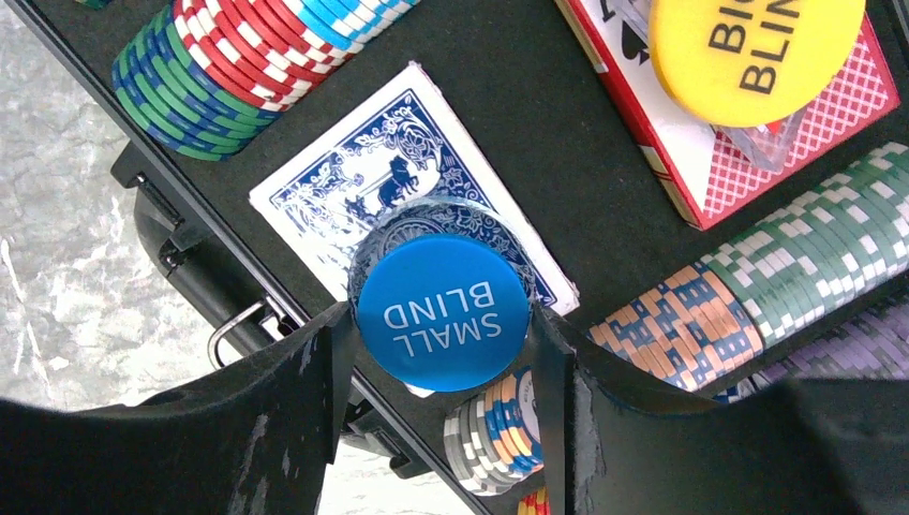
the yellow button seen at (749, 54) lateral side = right
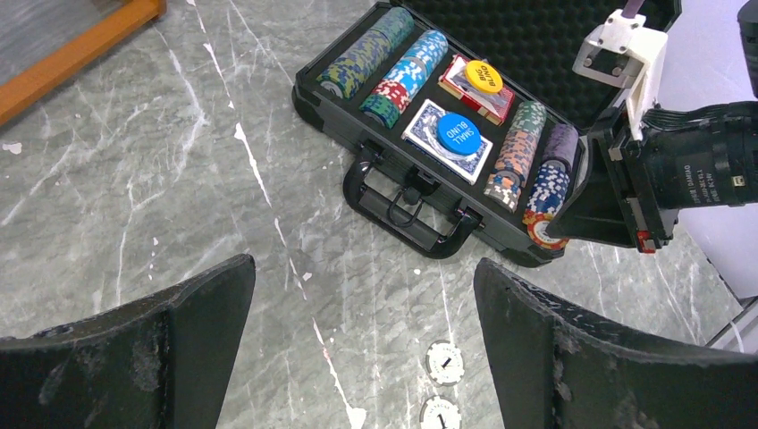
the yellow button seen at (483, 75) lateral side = right
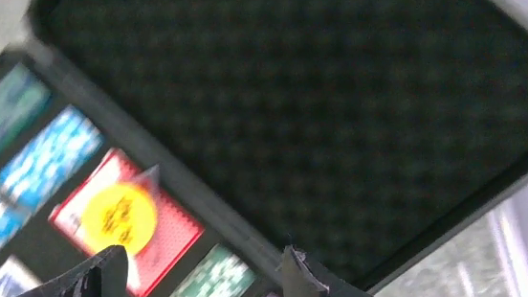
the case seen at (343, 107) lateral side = right
